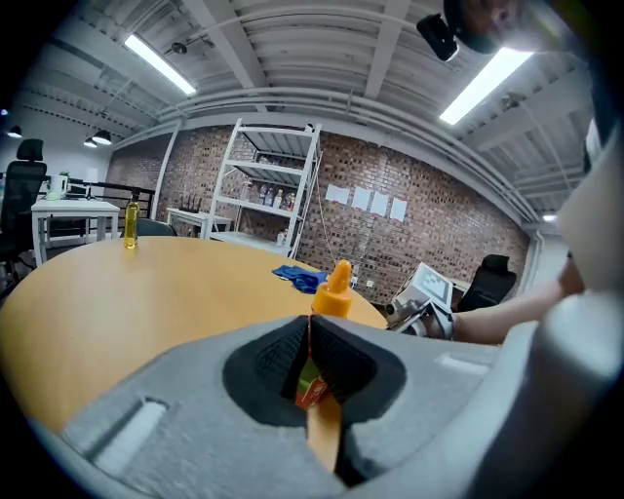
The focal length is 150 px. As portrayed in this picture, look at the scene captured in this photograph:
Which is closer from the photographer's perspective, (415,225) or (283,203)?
(283,203)

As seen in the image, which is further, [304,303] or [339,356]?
[304,303]

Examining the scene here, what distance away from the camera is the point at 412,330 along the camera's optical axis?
14.5cm

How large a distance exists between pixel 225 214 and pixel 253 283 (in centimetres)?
208.2

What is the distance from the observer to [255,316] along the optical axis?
0.897 feet

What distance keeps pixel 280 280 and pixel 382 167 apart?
6.990 ft

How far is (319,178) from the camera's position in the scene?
74.84 inches

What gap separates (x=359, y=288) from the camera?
2029mm

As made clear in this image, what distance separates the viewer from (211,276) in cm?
37.0

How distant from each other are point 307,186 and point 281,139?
64.0cm

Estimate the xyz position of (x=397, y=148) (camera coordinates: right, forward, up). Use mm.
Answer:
(1275, 1758, 1442)

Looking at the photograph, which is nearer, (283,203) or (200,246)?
(200,246)

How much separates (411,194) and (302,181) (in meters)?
1.63

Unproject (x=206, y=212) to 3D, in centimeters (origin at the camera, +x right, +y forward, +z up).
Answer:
(-171.4, 208.8, 54.3)

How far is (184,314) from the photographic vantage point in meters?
0.20

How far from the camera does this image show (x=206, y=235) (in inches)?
57.84

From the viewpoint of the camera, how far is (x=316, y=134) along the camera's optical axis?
125.6 centimetres

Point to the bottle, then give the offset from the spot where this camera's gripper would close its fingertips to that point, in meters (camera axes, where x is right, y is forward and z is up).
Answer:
(331, 297), offset (0.007, -0.003, 0.014)
